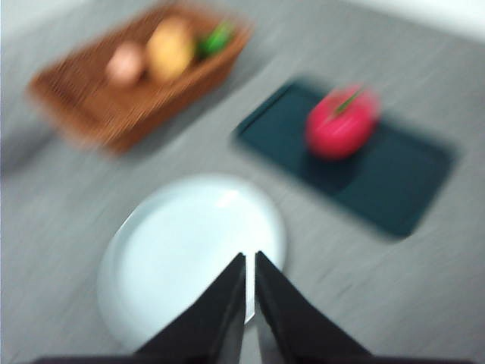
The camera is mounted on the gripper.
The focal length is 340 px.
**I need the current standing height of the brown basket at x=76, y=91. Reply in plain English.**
It's 2.8 inches tall.

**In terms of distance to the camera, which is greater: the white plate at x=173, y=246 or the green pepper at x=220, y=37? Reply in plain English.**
I'd go with the green pepper.

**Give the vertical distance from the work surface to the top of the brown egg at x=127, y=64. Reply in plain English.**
Its top is 2.3 inches up.

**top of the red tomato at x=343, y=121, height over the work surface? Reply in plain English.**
Its top is 2.9 inches up.

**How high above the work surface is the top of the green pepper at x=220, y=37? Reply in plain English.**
It reaches 3.2 inches.

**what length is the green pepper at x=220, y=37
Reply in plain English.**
Looks like 2.6 inches.

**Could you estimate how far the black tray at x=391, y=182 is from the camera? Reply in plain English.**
Its depth is about 16.6 inches.

